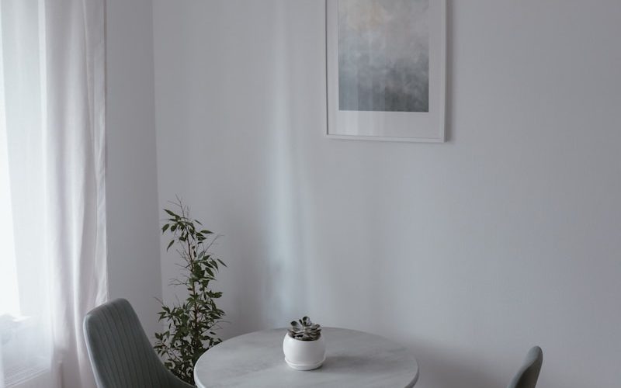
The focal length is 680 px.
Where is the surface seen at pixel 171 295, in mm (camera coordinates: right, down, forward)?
(-720, 523, 3492)

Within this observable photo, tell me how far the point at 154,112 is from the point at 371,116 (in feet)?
4.04

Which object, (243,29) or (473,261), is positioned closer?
(473,261)

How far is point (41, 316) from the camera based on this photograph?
109 inches

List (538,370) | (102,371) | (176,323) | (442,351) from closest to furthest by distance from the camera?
(538,370), (102,371), (442,351), (176,323)

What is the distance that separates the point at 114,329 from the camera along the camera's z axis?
2.43 meters

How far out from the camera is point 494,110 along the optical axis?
247 cm

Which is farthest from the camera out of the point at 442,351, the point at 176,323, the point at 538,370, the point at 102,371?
the point at 176,323

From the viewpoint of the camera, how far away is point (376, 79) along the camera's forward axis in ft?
8.91

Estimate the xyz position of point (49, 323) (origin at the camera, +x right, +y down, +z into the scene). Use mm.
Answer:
(-1078, 537, 2789)

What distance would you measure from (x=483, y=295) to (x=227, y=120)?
1.42m

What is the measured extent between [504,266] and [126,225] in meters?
1.79

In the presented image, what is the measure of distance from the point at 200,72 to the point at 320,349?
152cm

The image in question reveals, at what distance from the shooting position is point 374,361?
96.0 inches

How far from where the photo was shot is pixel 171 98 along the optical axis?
11.0 ft

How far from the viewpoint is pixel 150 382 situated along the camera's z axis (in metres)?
2.53

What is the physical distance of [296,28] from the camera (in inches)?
115

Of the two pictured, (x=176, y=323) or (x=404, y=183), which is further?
(x=176, y=323)

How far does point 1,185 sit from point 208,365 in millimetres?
1065

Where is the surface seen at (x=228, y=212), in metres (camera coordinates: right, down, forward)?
(-0.39, 0.09, 3.24)

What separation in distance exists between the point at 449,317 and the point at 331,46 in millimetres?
1206

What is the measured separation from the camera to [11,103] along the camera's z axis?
262cm
